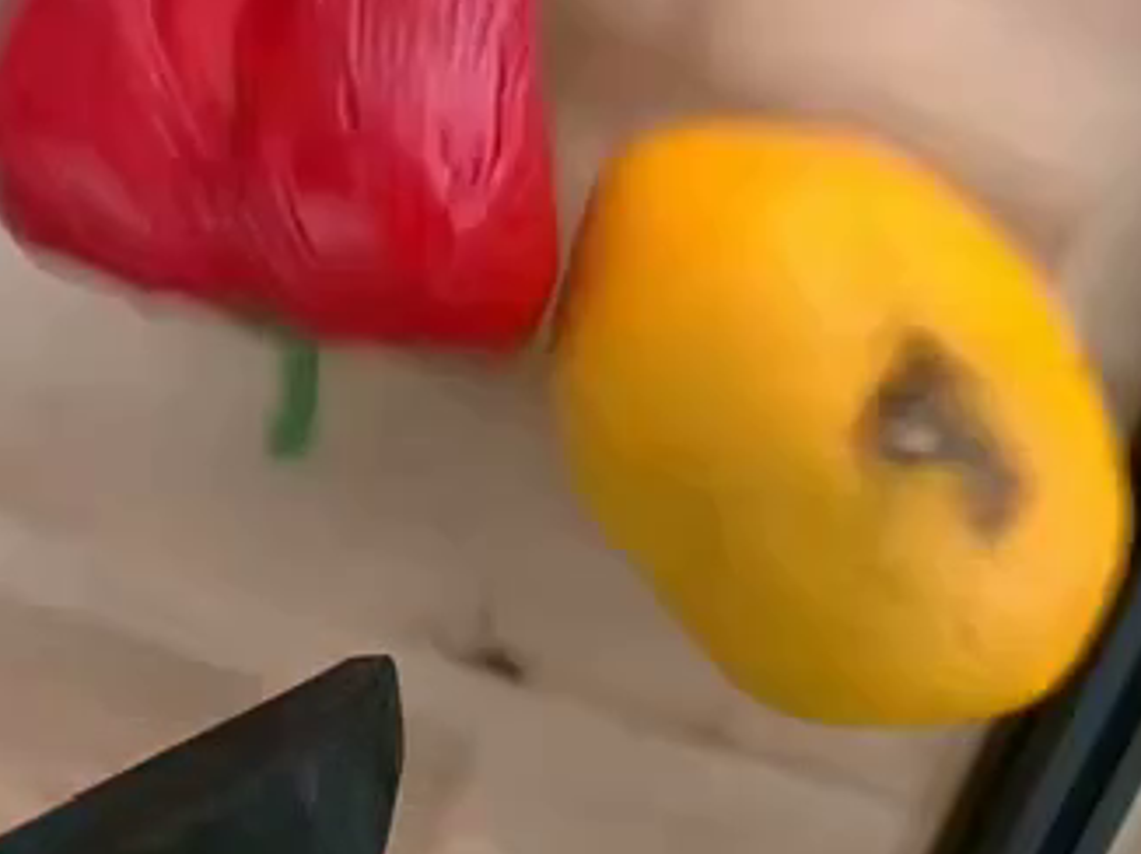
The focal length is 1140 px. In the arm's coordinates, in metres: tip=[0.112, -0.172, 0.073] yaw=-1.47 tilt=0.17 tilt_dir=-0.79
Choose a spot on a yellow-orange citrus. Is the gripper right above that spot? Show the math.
Yellow-orange citrus: at (841, 418)
Spot straight below the gripper: (784, 601)
Error right in the picture: about 0.005 m
Error up in the picture: about 0.024 m
Picture right, in the arm's axes = (cos(yaw), sin(yaw)) = (cos(-1.47), sin(-1.47)) = (0.101, -0.995)
Picture up, in the arm's axes = (-sin(yaw), cos(yaw)) = (0.995, 0.101)
Move = error right * picture right + error up * picture up = 0.005 * (0.101, -0.995) + 0.024 * (0.995, 0.101) = (0.024, -0.003) m
Goal = tip + move = (0.112, -0.172) + (0.024, -0.003) = (0.136, -0.175) m
Length of the move = sqrt(0.024^2 + (-0.003)^2) = 0.024 m
Lined up (within 0.02 m)? 0.024 >= 0.02, so no
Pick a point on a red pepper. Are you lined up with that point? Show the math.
Red pepper: at (274, 103)
Spot straight below the gripper: (784, 601)
Error right in the picture: about -0.054 m
Error up in the picture: about 0.057 m
Picture right, in the arm's axes = (cos(yaw), sin(yaw)) = (cos(-1.47), sin(-1.47)) = (0.101, -0.995)
Picture up, in the arm's axes = (-sin(yaw), cos(yaw)) = (0.995, 0.101)
Move = error right * picture right + error up * picture up = -0.054 * (0.101, -0.995) + 0.057 * (0.995, 0.101) = (0.051, 0.059) m
Goal = tip + move = (0.112, -0.172) + (0.051, 0.059) = (0.163, -0.113) m
Length of the move = sqrt(0.051^2 + 0.059^2) = 0.078 m
Lined up (within 0.02 m)? 0.078 >= 0.02, so no
